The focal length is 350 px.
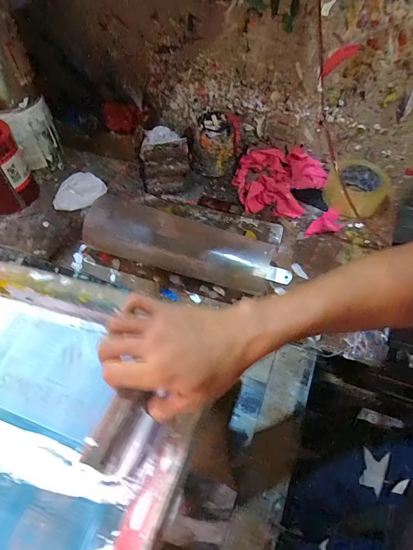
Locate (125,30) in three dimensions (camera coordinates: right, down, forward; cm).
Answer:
(-14.2, -43.2, 61.4)

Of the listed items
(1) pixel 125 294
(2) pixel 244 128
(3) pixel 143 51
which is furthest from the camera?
(2) pixel 244 128

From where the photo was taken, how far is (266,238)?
63.0 centimetres

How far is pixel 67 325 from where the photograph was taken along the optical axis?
1.627 ft

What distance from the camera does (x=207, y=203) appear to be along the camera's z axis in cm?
67.6

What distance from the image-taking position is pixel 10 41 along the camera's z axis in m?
0.560

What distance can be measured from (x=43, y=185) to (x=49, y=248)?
0.524 feet

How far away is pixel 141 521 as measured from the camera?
1.011 ft

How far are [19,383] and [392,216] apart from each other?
666 mm

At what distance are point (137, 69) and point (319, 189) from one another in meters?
0.421

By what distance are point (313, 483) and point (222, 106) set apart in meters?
0.655

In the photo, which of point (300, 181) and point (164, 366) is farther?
point (300, 181)

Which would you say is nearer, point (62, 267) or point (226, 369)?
point (226, 369)

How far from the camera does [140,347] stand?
303 mm

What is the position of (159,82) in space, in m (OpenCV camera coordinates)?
(-0.090, -0.377, 0.683)

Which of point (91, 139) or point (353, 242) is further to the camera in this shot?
point (91, 139)

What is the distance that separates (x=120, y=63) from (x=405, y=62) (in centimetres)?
49.8

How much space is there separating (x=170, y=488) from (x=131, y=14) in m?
0.697

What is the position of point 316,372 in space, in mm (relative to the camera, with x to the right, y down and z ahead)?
(159, 140, 503)

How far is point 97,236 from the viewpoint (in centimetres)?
56.6

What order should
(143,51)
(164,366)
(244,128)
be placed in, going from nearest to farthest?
(164,366)
(143,51)
(244,128)

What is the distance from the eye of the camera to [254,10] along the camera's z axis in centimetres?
53.7

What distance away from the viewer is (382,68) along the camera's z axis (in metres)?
0.552
